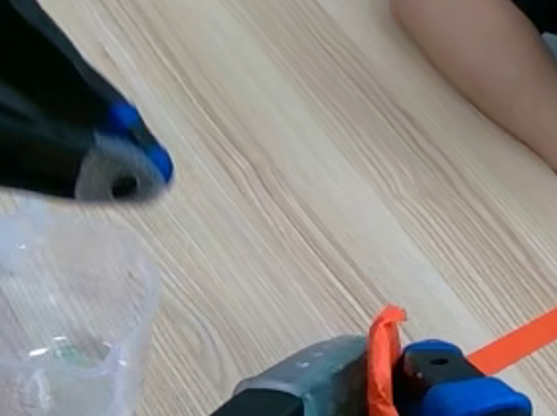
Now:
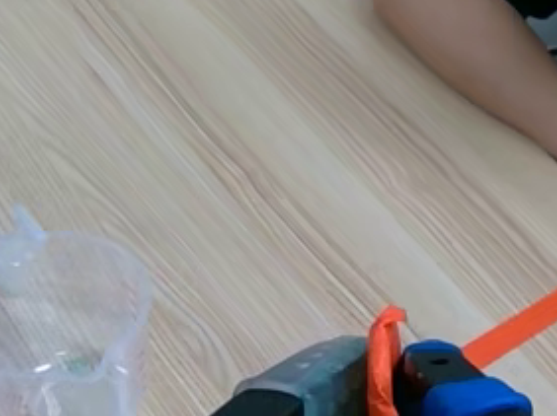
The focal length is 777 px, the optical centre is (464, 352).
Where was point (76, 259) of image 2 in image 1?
[81, 245]
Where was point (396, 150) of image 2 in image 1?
[404, 156]
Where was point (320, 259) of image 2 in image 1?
[323, 260]
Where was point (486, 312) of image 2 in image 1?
[485, 325]
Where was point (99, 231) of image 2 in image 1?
[101, 215]
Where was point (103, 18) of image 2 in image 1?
out of view
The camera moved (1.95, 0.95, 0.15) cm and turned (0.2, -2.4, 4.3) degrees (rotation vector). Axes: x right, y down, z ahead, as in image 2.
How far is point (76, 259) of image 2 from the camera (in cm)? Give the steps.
Match in image 1: (81, 245)
Lens distortion: small
With the camera's turn undone = (81, 245) rotated by (-0.2, 2.4, -4.3) degrees = (114, 277)
Shift in x = 114 - 76 = 38 px
Pixels from centre = 114 - 464 = -350 px
Depth = (focal length * move right - pixels from centre * move ahead) / shift = (777 * 1.95 - (-350) * 0.15) / 38 = (1515.15 - (-52.5)) / 38 = 1567.65 / 38 = 41.3 cm
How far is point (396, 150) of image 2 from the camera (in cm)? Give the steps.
Match in image 1: (404, 156)
Lens distortion: small
With the camera's turn undone = (404, 156) rotated by (-0.2, 2.4, -4.3) degrees = (422, 163)
Shift in x = 422 - 396 = 26 px
Pixels from centre = 422 - 464 = -42 px
Depth = (focal length * move right - pixels from centre * move ahead) / shift = (777 * 1.95 - (-42) * 0.15) / 26 = (1515.15 - (-6.3)) / 26 = 1521.45 / 26 = 58.5 cm
